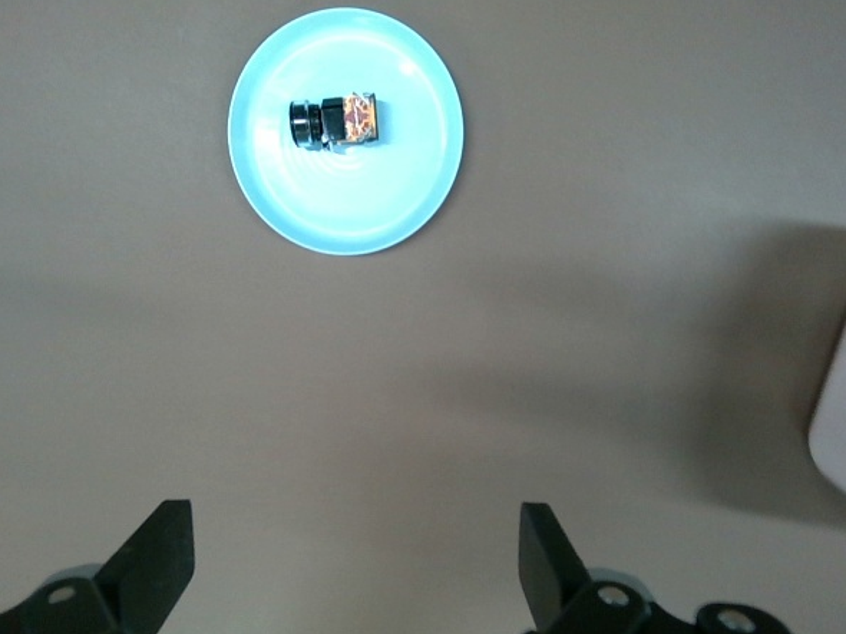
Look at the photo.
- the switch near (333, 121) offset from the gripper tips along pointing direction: 0.275 m
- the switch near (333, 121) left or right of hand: left
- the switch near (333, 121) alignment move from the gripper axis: 0.035 m left and 0.192 m up
